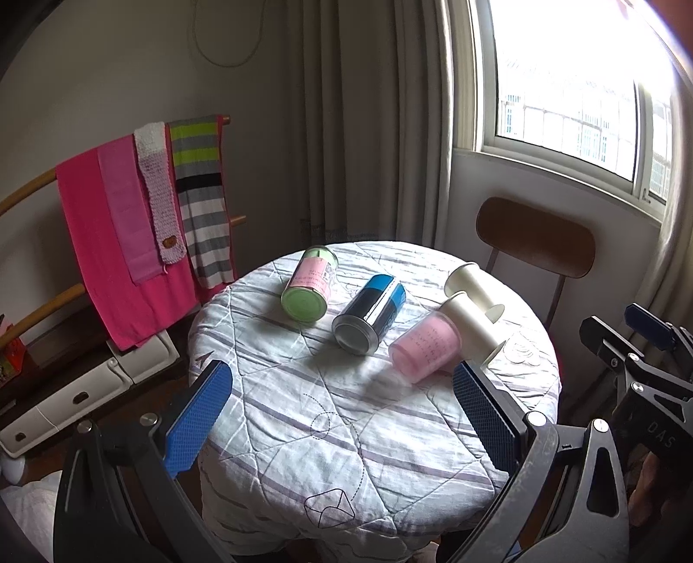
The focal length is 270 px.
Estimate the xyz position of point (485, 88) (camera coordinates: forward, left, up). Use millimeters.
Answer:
(715, -568, 774)

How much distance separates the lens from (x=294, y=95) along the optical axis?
3.805 ft

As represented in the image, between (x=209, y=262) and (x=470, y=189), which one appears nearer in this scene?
(x=470, y=189)

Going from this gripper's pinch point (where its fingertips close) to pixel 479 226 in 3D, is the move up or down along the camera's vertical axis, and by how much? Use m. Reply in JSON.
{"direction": "up", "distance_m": 0.236}

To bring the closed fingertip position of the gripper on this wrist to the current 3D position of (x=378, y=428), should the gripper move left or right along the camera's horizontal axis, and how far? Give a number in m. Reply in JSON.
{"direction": "right", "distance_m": 0.038}

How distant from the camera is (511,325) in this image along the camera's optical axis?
354 millimetres

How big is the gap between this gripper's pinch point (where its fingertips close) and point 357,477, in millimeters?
151

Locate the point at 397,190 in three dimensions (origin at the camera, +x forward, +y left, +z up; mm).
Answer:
(997, -225, 378)

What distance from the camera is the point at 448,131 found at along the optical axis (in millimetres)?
736

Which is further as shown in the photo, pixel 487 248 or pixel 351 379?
pixel 487 248

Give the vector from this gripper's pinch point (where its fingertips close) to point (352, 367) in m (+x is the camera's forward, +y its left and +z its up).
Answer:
(0.181, -0.014, -0.065)

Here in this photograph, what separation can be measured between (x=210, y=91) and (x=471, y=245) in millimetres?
1409

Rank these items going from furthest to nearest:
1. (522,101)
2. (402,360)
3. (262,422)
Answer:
(522,101) → (402,360) → (262,422)

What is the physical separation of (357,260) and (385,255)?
0.064 m

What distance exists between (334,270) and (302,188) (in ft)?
3.615

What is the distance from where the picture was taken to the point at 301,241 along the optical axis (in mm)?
1671

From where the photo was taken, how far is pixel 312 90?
101.1 centimetres

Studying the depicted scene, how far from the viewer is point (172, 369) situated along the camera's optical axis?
3.486 ft

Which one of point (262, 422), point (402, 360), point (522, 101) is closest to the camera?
point (262, 422)

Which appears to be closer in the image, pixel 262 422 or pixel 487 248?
pixel 262 422

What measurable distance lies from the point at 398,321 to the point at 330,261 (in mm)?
146

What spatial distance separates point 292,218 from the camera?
1575 mm

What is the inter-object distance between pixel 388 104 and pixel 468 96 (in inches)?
12.17

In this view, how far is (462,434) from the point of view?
0.221m

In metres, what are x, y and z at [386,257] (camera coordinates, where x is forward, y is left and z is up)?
(0.549, -0.096, 0.059)

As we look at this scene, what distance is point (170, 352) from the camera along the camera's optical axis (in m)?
1.024

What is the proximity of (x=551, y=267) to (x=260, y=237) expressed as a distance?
1415 millimetres
